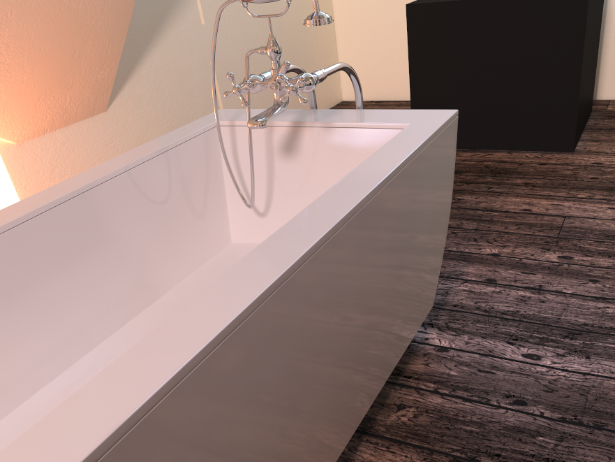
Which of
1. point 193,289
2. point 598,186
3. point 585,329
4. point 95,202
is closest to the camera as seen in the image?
point 95,202

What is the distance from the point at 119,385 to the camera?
2.44 feet

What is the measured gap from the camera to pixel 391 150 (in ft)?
4.78

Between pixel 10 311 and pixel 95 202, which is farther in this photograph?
pixel 95 202

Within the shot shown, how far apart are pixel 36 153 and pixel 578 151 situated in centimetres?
262

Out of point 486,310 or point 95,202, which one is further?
point 486,310

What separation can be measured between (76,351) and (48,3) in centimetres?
124

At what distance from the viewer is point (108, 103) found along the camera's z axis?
2.79m

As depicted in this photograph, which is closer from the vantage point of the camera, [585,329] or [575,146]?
[585,329]

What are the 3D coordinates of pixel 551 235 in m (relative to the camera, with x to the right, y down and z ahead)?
(0.95, 0.02, 2.42)

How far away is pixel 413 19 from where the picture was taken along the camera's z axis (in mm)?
3332

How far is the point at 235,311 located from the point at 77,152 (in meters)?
2.08

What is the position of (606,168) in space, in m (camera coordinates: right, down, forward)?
(1.43, -0.30, 3.00)

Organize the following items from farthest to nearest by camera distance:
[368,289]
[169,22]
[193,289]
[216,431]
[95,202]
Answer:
[169,22] → [193,289] → [95,202] → [368,289] → [216,431]

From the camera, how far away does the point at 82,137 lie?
2712 mm

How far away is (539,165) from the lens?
3131 millimetres

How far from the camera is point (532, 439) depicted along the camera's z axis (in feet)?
4.84

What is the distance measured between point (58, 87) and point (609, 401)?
2.17 metres

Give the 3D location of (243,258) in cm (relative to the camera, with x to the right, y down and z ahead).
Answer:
(-11, 5, 102)

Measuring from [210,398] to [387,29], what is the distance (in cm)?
415

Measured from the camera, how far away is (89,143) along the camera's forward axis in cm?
275

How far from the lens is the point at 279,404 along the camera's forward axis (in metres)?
1.01

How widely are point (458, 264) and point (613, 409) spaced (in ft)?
2.80
